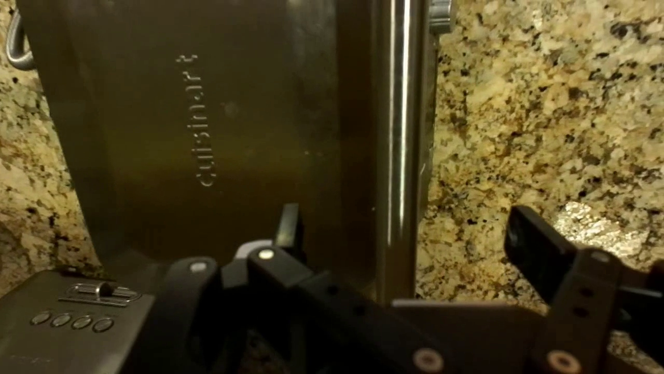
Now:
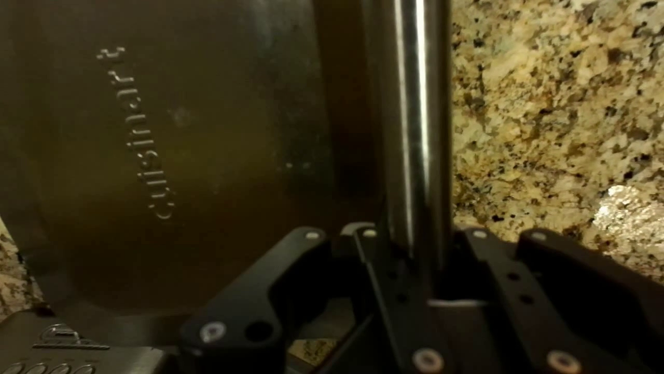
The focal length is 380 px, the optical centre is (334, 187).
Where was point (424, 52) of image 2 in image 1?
[406, 81]
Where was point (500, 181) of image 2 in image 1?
[476, 189]
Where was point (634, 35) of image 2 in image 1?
[590, 78]
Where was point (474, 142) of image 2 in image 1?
[456, 154]
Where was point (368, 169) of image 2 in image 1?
[365, 161]
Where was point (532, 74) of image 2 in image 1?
[507, 102]
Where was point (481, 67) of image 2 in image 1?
[465, 93]
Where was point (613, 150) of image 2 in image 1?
[570, 172]
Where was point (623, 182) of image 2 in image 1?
[578, 199]
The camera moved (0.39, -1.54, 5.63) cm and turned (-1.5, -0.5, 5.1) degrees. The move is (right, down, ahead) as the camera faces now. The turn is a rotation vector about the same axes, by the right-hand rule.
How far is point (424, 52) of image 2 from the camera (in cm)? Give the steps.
Match in image 1: (406, 81)
Lens distortion: small
Without the rotation = (406, 81) rotated by (1.5, 0.5, -5.1) degrees = (400, 64)
Parallax in x = 400 - 424 = -24 px
Pixels from centre = 400 - 334 = 66 px
Depth = (focal length * move right - pixels from centre * move ahead) / parallax = (380 * 0.39 - 66 * 5.63) / (-24) = (148.2 - 371.58) / (-24) = -223.38 / (-24) = 9.3 cm
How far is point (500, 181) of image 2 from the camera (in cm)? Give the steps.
Match in image 1: (476, 189)
Lens distortion: small
Without the rotation = (476, 189) rotated by (1.5, 0.5, -5.1) degrees = (479, 166)
Parallax in x = 479 - 500 = -21 px
Pixels from centre = 479 - 334 = 145 px
Depth = (focal length * move right - pixels from centre * move ahead) / parallax = (380 * 0.39 - 145 * 5.63) / (-21) = (148.2 - 816.35) / (-21) = -668.15 / (-21) = 31.8 cm
